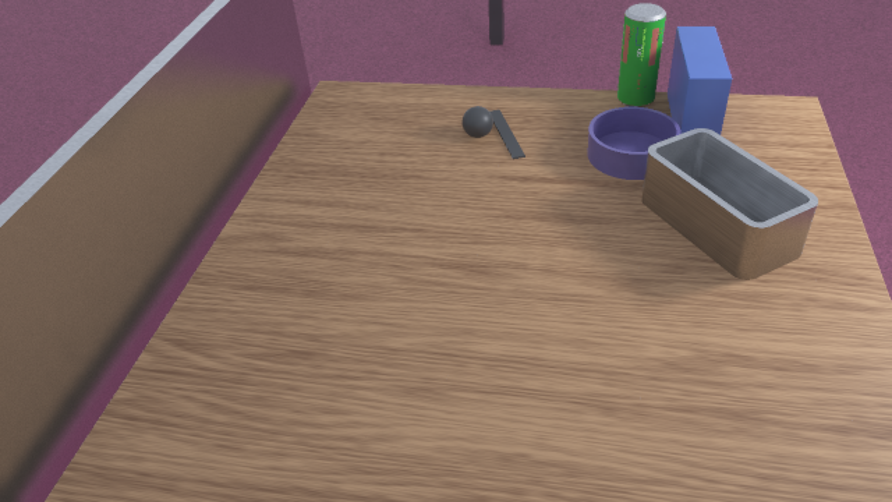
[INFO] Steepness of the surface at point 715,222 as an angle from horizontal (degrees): 90
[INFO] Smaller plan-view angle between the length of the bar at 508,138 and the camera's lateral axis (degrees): 78
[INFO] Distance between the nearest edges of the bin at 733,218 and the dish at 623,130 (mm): 20
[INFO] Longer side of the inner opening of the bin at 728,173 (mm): 161
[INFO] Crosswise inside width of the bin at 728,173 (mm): 76
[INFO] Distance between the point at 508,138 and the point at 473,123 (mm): 54
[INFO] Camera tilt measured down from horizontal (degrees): 41
